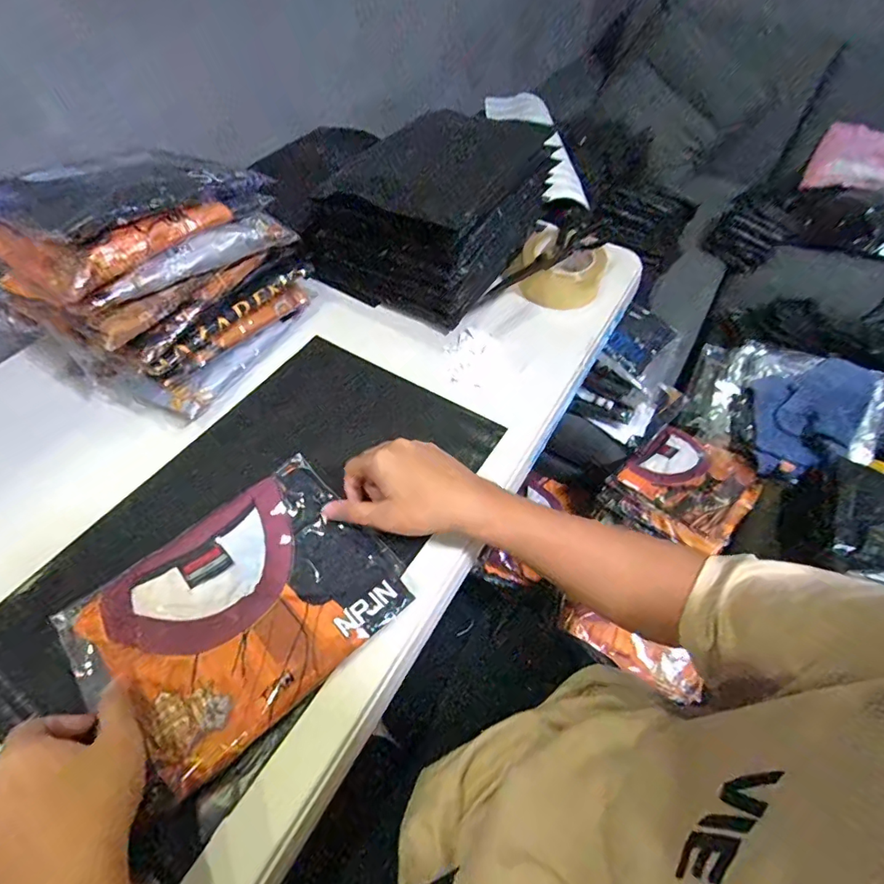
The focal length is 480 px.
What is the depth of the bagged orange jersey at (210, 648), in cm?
41.2
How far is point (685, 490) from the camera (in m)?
0.88
